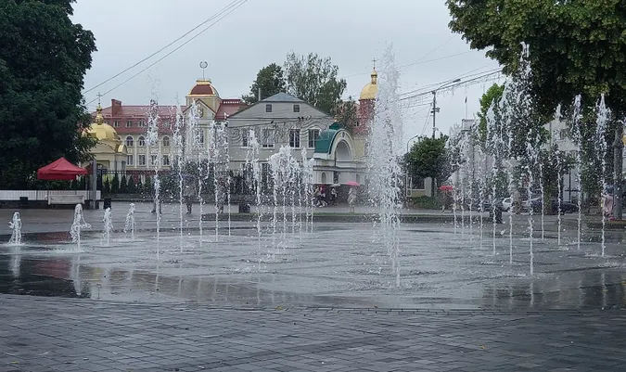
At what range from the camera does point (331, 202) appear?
207 feet

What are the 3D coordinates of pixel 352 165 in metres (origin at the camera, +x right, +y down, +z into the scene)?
(3.40, -1.74, 68.12)

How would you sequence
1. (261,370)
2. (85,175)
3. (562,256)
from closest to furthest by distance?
1. (261,370)
2. (562,256)
3. (85,175)

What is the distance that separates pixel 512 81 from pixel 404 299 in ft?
41.9

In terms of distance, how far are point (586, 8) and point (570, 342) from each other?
13.0m

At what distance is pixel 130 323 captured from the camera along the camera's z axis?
8.50 metres

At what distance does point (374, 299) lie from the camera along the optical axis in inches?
414

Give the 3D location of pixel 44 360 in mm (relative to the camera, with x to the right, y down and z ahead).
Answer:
(-2259, 1465, 6715)

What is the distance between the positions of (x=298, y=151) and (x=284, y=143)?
1529 millimetres

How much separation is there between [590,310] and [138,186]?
57.2m

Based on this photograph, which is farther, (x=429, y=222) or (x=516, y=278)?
(x=429, y=222)

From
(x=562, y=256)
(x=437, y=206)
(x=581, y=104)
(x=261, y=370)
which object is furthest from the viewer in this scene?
(x=437, y=206)

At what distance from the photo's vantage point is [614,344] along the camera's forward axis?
7.41 m

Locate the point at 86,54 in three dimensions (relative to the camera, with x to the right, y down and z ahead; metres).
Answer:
(-13.50, -7.86, 47.69)

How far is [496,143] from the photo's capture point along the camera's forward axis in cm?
4531

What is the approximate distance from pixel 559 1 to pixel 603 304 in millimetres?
12072

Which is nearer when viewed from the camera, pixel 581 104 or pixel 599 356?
pixel 599 356

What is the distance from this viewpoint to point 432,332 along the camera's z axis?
26.3 ft

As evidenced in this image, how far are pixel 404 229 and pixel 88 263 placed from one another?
15.2m

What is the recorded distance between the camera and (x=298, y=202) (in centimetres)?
5678

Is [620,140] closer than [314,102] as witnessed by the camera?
Yes

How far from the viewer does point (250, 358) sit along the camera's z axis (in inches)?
269

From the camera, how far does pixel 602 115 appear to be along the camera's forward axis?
23438 mm
